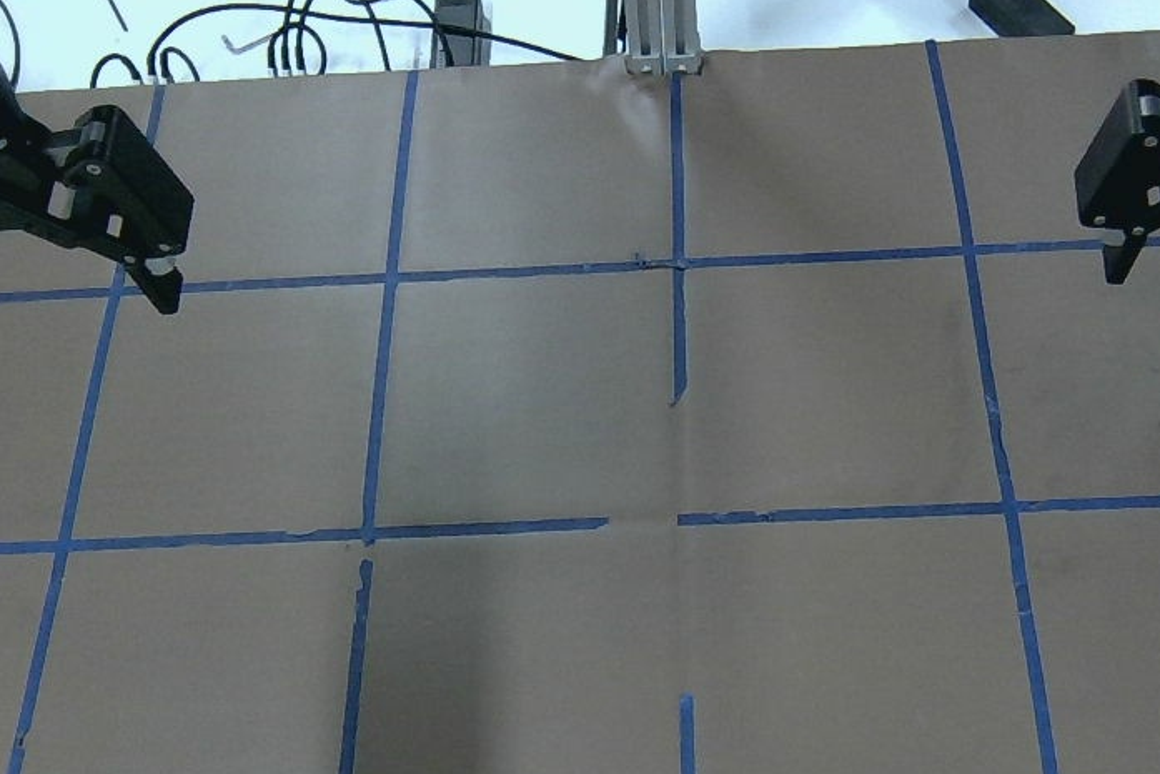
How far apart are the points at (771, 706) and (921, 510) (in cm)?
19.0
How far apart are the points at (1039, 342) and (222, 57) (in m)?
0.887
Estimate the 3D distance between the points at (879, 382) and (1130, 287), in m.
0.228
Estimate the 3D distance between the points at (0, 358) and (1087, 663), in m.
0.910
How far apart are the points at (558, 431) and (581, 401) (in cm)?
3.4
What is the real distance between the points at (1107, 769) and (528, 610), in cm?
42.1
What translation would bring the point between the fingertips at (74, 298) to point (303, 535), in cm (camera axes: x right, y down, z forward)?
-0.7, 10.7, 36.6
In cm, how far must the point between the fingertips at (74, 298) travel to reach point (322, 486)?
38.6
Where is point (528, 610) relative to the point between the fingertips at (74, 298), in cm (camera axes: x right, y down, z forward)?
17.1, 16.3, 33.1
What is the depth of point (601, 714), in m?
0.826
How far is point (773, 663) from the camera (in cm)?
83.2
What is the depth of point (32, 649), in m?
0.868
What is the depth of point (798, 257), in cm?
97.9
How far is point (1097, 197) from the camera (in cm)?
48.4
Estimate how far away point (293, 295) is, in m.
0.993
